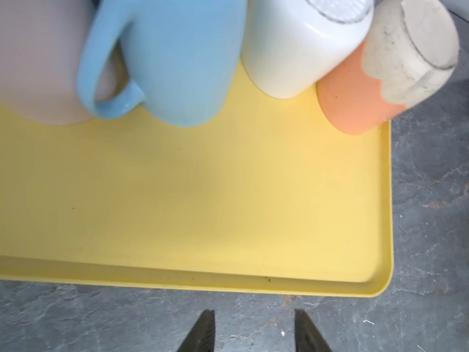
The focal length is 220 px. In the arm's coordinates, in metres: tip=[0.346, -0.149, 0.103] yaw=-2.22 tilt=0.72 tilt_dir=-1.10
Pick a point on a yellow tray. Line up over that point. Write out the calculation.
Yellow tray: at (244, 203)
Where the gripper would land: (214, 282)
Offset right in the picture ≈ 0.027 m
Offset up in the picture ≈ 0.060 m
Picture right, in the arm's axes = (cos(yaw), sin(yaw)) = (cos(-2.22), sin(-2.22)) = (-0.605, -0.797)
Picture up, in the arm's axes = (-sin(yaw), cos(yaw)) = (0.797, -0.605)
Move = offset right · picture right + offset up · picture up = 0.027 · (-0.605, -0.797) + 0.060 · (0.797, -0.605) = (0.031, -0.058) m
Target = tip + move = (0.346, -0.149) + (0.031, -0.058) = (0.377, -0.207) m
Length of the move = √(0.031² + (-0.058)²) = 0.066 m
Lined up to begin with (within 0.02 m)? 0.066 ≥ 0.02, so no
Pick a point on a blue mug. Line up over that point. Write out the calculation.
Blue mug: at (181, 32)
Where the gripper would land: (214, 282)
Offset right in the picture ≈ -0.035 m
Offset up in the picture ≈ 0.128 m
Picture right, in the arm's axes = (cos(yaw), sin(yaw)) = (cos(-2.22), sin(-2.22)) = (-0.605, -0.797)
Picture up, in the arm's axes = (-sin(yaw), cos(yaw)) = (0.797, -0.605)
Move = offset right · picture right + offset up · picture up = -0.035 · (-0.605, -0.797) + 0.128 · (0.797, -0.605) = (0.123, -0.050) m
Target = tip + move = (0.346, -0.149) + (0.123, -0.050) = (0.469, -0.199) m
Length of the move = √(0.123² + (-0.050)²) = 0.133 m
Lined up to begin with (within 0.02 m)? 0.133 ≥ 0.02, so no
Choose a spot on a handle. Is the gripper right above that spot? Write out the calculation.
Handle: at (117, 21)
Where the gripper would land: (214, 282)
Offset right in the picture ≈ -0.064 m
Offset up in the picture ≈ 0.129 m
Picture right, in the arm's axes = (cos(yaw), sin(yaw)) = (cos(-2.22), sin(-2.22)) = (-0.605, -0.797)
Picture up, in the arm's axes = (-sin(yaw), cos(yaw)) = (0.797, -0.605)
Move = offset right · picture right + offset up · picture up = -0.064 · (-0.605, -0.797) + 0.129 · (0.797, -0.605) = (0.142, -0.027) m
Target = tip + move = (0.346, -0.149) + (0.142, -0.027) = (0.488, -0.176) m
Length of the move = √(0.142² + (-0.027)²) = 0.145 m
Lined up (within 0.02 m)? 0.145 ≥ 0.02, so no
